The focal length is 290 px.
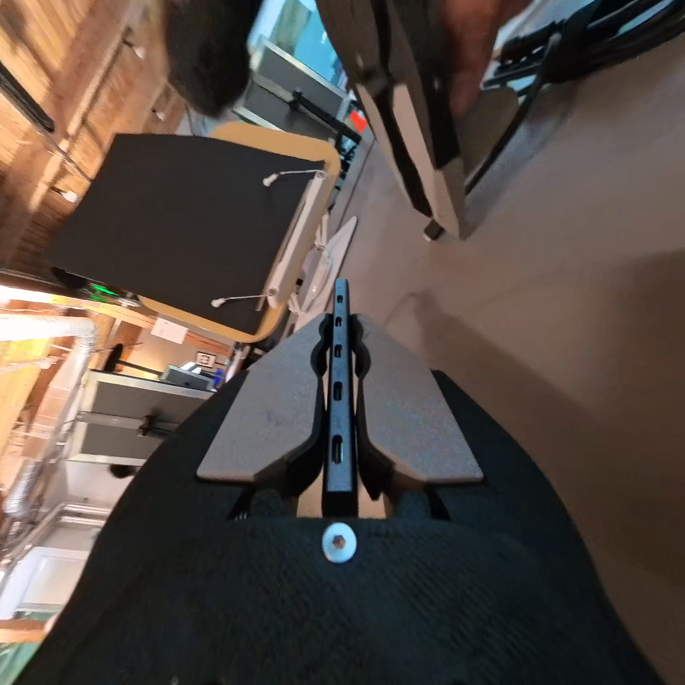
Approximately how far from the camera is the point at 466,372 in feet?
0.54

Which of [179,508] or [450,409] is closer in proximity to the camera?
[179,508]

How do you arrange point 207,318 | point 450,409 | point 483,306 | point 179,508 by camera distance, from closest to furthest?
1. point 179,508
2. point 450,409
3. point 483,306
4. point 207,318

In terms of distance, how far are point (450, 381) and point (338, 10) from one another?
17.9 centimetres

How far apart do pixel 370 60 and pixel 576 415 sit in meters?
0.18

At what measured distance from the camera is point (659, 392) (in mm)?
91

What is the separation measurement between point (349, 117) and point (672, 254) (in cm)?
216.0

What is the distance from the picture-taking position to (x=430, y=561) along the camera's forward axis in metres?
0.05

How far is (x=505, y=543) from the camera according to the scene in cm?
5.3

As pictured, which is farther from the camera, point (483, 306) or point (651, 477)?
point (483, 306)

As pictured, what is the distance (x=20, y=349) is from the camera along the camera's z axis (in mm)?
4015

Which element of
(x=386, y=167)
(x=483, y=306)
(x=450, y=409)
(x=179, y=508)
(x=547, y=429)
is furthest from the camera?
(x=386, y=167)

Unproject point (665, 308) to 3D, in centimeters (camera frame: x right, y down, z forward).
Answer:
(10.9, -1.2, 9.7)

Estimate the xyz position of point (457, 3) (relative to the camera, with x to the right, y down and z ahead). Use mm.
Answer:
(48, -141, 119)

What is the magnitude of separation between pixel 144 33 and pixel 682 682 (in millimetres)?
6670

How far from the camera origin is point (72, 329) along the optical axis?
3796 mm

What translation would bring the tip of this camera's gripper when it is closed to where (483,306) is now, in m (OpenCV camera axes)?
(0.084, -0.006, 0.018)

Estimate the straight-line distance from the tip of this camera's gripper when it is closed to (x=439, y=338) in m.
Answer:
0.08

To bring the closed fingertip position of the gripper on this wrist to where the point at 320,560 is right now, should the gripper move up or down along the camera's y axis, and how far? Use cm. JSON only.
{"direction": "down", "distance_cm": 5.1}

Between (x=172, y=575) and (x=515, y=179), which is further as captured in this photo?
(x=515, y=179)

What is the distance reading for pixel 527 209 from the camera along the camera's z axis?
0.17 metres

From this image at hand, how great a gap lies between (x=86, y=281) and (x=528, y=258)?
221.44 inches

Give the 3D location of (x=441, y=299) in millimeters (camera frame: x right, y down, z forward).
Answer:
(72, -31, 209)

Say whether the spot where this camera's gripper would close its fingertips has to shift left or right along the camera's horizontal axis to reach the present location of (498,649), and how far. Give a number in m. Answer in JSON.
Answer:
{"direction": "right", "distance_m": 0.022}

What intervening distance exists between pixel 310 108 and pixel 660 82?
97.1 cm

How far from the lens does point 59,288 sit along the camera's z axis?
12.155ft

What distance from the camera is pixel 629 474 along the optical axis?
9.0 cm
